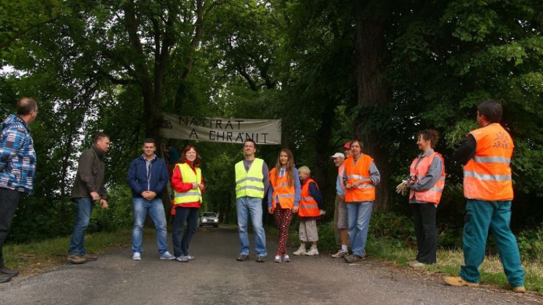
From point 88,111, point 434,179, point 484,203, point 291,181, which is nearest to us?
point 484,203

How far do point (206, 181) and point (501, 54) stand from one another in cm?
3024

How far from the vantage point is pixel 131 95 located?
18.8 metres

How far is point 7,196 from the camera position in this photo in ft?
18.1

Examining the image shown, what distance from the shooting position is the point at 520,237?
11225 millimetres

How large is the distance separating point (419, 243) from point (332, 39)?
372 inches

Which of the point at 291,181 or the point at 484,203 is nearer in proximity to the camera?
the point at 484,203

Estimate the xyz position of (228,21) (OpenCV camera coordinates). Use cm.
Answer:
(-211, -642, 2265)

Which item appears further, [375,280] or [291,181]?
[291,181]

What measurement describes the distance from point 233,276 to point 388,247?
153 inches

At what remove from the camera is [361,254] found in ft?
25.7

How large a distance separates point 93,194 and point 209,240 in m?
7.20

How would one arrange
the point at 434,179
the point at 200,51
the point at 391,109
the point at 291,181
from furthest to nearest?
the point at 200,51 → the point at 391,109 → the point at 291,181 → the point at 434,179

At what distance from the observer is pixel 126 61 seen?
15.4 meters

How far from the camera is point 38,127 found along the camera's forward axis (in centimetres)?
1426

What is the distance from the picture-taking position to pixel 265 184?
7.93 meters

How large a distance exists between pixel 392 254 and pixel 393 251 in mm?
633

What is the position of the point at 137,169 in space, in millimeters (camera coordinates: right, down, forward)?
(-2236, 289, 7694)

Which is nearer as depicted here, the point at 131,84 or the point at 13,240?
the point at 13,240

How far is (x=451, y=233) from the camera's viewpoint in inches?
484

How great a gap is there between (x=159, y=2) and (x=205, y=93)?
11.3 meters

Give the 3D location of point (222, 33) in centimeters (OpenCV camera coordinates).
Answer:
(-255, -622, 2411)

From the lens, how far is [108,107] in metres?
18.1
